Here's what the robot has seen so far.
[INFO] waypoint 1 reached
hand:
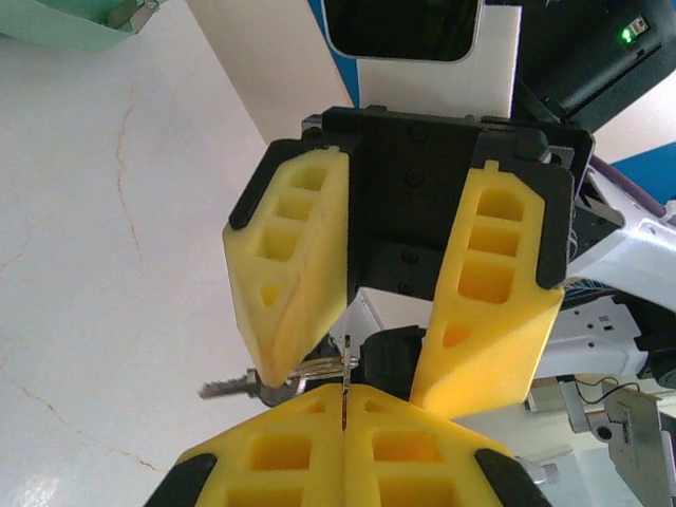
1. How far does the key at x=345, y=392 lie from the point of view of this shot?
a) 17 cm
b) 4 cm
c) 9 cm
c
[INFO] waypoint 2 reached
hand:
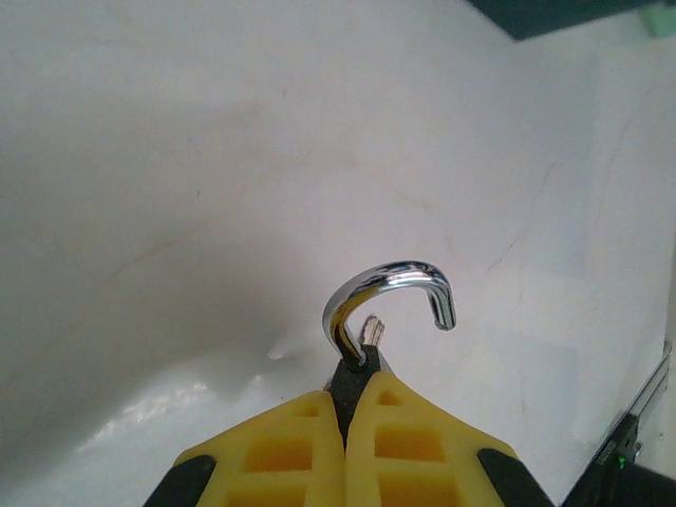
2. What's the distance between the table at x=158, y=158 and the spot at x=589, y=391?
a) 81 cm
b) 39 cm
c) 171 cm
b
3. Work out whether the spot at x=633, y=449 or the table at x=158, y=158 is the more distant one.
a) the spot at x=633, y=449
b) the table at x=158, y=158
a
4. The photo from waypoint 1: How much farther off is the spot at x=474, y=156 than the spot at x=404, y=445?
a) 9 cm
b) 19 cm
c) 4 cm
c
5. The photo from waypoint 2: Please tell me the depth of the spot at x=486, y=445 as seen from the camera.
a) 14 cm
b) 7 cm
b
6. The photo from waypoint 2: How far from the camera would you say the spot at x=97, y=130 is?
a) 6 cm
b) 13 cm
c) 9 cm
c
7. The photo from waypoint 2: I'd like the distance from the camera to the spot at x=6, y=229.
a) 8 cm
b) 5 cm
a
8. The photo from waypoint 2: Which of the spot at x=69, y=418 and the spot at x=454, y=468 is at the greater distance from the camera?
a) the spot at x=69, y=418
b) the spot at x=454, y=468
a
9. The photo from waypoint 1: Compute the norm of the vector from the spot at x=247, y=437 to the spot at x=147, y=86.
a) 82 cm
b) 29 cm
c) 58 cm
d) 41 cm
d
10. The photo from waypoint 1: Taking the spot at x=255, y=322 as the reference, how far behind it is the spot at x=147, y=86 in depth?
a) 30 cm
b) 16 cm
a
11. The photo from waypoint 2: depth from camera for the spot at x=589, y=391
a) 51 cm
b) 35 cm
b
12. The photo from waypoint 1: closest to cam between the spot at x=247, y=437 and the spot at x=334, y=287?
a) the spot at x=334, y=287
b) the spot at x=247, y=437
b
